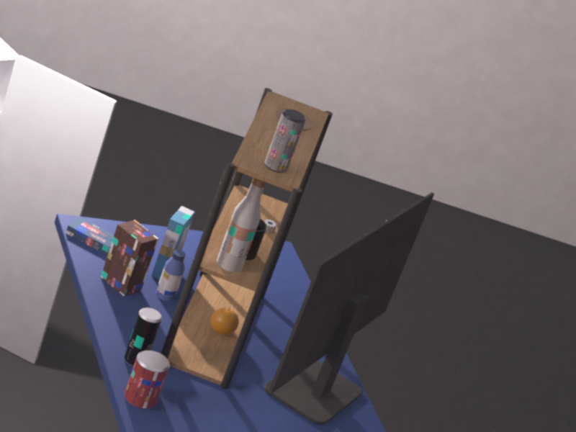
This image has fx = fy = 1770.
Is the gear at (270, 226) less than 20 feet from the camera? Reply YES or NO.
Answer: YES
How far from the camera would you say the surface at (38, 6) is, in feet?
Answer: That's 22.7 feet.
Can you tell if the surface at (114, 428) is closer to the camera than the bottle at (242, 229)? Reply YES or NO.
Answer: NO
What's the depth of the box at (173, 238) in this frame, in feet?
Answer: Around 14.1 feet.
Estimate how far from the lens the surface at (309, 317) is. (Unit: feet)
Answer: Maybe 12.5 feet.
Which is closest to the camera between the can at (147, 379) and the surface at (492, 164)?
Answer: Should be the can at (147, 379).
I'm checking: the surface at (569, 60) further than 14 feet from the camera? Reply YES or NO.
Answer: YES
